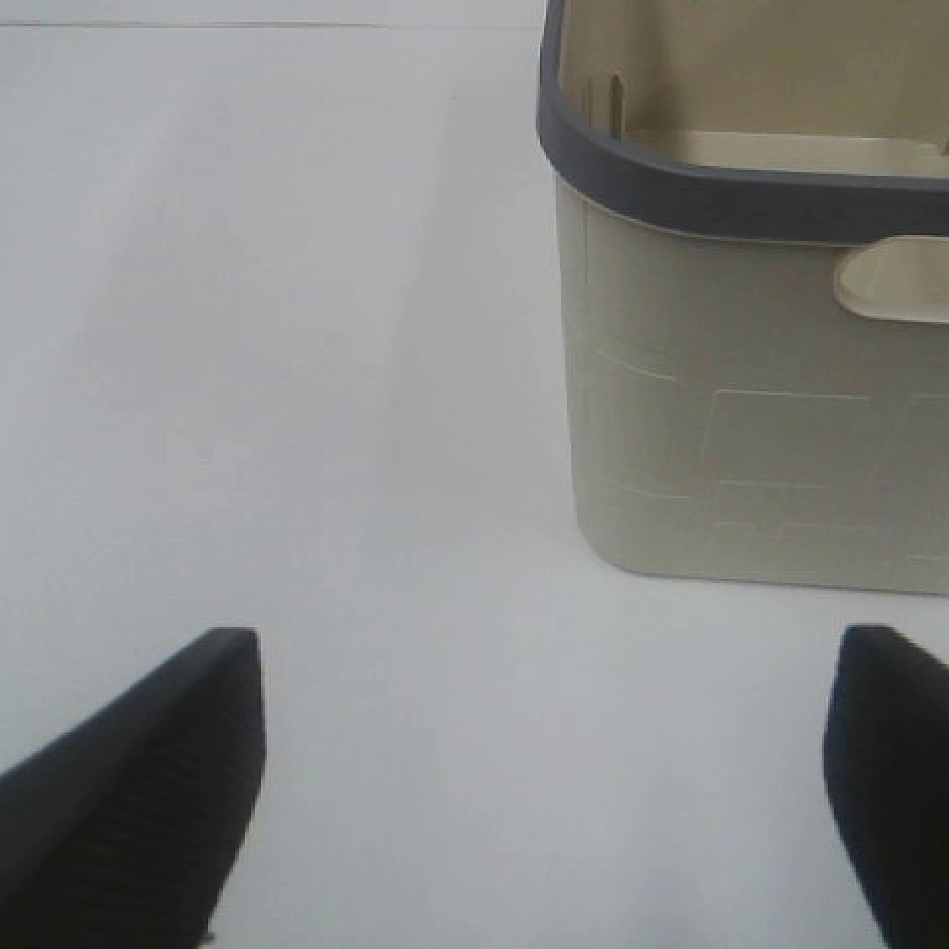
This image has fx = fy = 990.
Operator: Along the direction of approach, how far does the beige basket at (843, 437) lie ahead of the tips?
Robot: That'd be 19.2 centimetres.
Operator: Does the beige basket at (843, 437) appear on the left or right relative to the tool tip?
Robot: I'm going with right.
